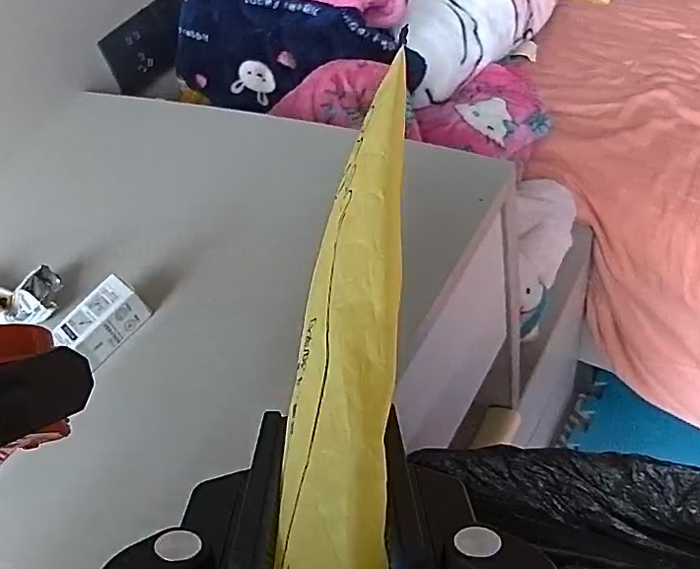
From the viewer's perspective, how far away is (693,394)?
2.665 feet

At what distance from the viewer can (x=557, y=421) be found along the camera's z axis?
0.967m

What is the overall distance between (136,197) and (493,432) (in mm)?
399

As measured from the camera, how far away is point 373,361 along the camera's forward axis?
0.301 feet

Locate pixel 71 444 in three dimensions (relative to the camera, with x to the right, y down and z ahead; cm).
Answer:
(-15.9, 9.2, 31.4)

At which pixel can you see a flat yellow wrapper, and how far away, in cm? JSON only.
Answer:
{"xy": [344, 404], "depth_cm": 8.7}

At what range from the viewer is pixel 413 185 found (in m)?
0.383

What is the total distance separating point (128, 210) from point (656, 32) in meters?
0.948

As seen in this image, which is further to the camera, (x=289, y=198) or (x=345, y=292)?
(x=289, y=198)

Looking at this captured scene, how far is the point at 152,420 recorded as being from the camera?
0.314m

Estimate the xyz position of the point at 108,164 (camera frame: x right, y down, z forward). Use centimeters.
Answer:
(-21.0, -10.5, 49.3)

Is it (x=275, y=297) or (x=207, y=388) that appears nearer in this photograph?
(x=207, y=388)

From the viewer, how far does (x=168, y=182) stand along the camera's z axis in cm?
45.0

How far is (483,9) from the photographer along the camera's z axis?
29.31 inches

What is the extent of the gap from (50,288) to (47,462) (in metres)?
0.125

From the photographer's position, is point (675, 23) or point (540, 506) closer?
point (540, 506)

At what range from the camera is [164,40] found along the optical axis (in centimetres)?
67.6

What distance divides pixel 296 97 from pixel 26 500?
0.419 m
